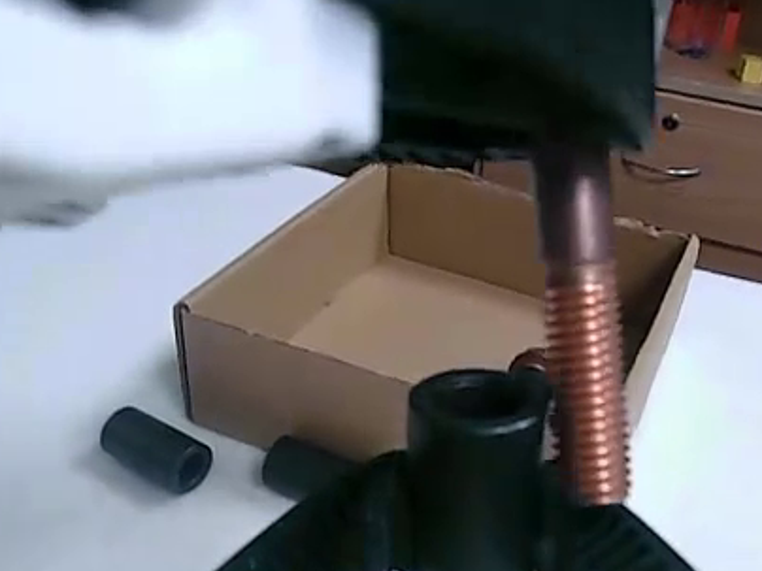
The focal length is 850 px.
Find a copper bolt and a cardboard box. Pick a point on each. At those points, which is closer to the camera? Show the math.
Copper bolt: pixel (570, 174), depth ~ 11.0 cm
Cardboard box: pixel (406, 277), depth ~ 43.0 cm
Depths: 11.0 < 43.0
Closer: copper bolt
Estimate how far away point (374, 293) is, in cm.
41.5
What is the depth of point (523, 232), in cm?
41.3
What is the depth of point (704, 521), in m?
0.310
